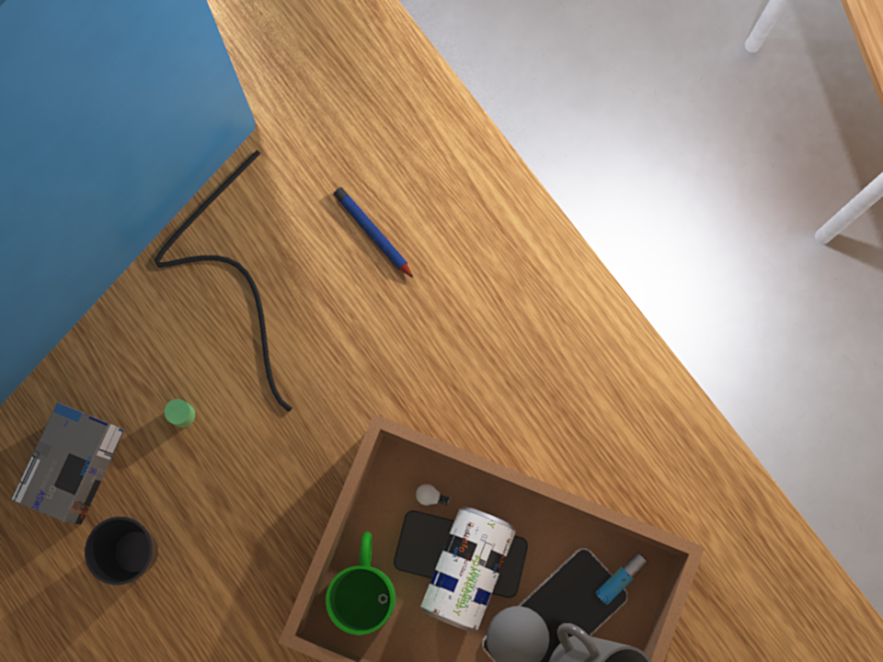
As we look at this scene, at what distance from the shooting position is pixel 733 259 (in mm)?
2206

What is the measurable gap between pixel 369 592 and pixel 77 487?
1.101 feet

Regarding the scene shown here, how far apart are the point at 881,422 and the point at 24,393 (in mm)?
1444

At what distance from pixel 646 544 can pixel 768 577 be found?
0.141m

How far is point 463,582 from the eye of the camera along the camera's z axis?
1312mm

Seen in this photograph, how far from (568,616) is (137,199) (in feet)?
2.145

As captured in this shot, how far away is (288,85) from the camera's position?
1.491m

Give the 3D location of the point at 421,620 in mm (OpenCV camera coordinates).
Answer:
(-22, 319, 1369)

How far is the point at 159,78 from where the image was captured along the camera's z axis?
118.5 centimetres

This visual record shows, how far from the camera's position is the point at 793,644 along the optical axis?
1.368 metres

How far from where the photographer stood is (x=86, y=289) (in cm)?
138.9

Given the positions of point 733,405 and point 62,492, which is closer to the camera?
point 62,492

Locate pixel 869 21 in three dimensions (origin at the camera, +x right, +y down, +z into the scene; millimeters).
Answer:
(622, -450, 1801)

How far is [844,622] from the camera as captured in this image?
1373 millimetres

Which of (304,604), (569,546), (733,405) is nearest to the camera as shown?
(304,604)

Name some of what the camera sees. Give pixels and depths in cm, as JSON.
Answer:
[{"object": "can", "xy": [468, 569], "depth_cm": 131.5}]

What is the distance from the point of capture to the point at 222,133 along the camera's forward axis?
1.406 meters

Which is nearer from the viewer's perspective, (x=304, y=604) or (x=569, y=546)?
(x=304, y=604)
